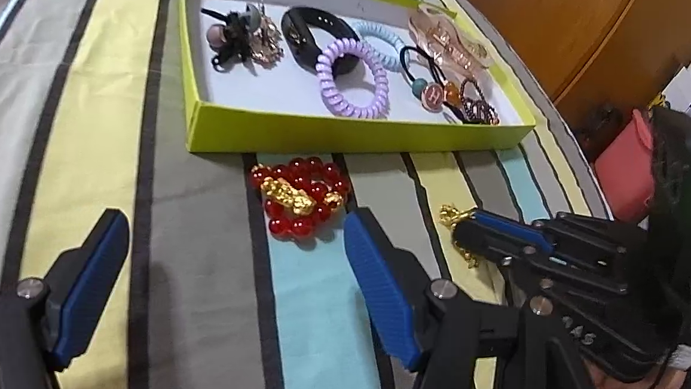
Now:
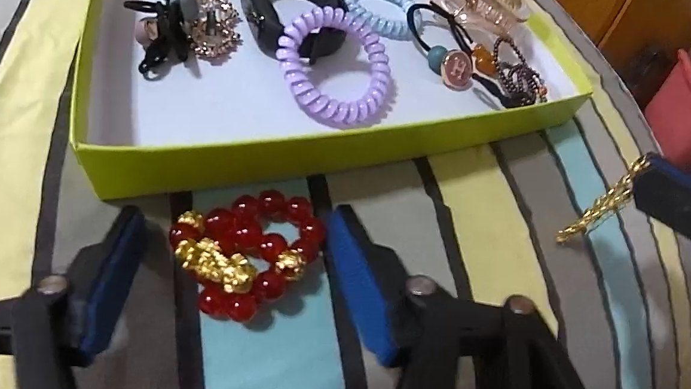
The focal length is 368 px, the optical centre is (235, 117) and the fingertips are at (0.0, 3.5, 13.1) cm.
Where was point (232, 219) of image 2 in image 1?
[290, 171]
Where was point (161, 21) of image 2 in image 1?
[231, 29]
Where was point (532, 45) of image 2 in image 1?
[491, 87]
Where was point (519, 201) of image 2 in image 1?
[473, 193]
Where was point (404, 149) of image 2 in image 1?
[395, 144]
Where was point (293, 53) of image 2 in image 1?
[328, 68]
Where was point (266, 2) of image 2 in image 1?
[306, 29]
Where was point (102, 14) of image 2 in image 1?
[186, 15]
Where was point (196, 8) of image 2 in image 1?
[258, 24]
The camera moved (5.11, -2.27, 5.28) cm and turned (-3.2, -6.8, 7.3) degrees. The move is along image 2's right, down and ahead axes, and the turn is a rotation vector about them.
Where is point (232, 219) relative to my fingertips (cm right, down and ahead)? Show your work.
Match in image 1: (290, 171)
Lens distortion: small
Without the rotation = (290, 171) rotated by (3.2, 6.8, -7.3) degrees = (340, 141)
Disparity in x = 340 - 232 = 108 px
Pixels from centre = 340 - 235 = 105 px
Depth = (focal length × move right - pixels from centre × move ahead) / disparity = (368 × 5.11 - 105 × 5.28) / 108 = (1880.48 - 554.4) / 108 = 1326.08 / 108 = 12.3 cm
Right of the camera = (x - centre x) × depth / focal length = (232 - 235) × 12.3 / 368 = -0.1 cm
Down from the camera = (y - centre y) × depth / focal length = (219 - 117) × 12.3 / 368 = 3.4 cm
From the fingertips = (right, down, depth) - fingertips = (-0.1, 3.4, 12.3) - (0.0, 3.5, 13.1) = (-0.1, -0.1, -0.8) cm
Between the fingers? yes
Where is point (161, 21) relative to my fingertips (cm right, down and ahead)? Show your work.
Match in image 1: (231, 29)
Lens distortion: small
Without the rotation = (231, 29) rotated by (3.2, 6.8, -7.3) degrees = (262, 5)
Disparity in x = 262 - 161 = 101 px
Pixels from centre = 262 - 235 = 27 px
Depth = (focal length × move right - pixels from centre × move ahead) / disparity = (368 × 5.11 - 27 × 5.28) / 101 = (1880.48 - 142.56) / 101 = 1737.92 / 101 = 17.2 cm
Right of the camera ≈ -3.6 cm
Down from the camera ≈ -4.7 cm
From the fingertips = (right, down, depth) - fingertips = (-3.6, -4.7, 17.2) - (0.0, 3.5, 13.1) = (-3.6, -8.2, 4.1) cm
Between the fingers? no
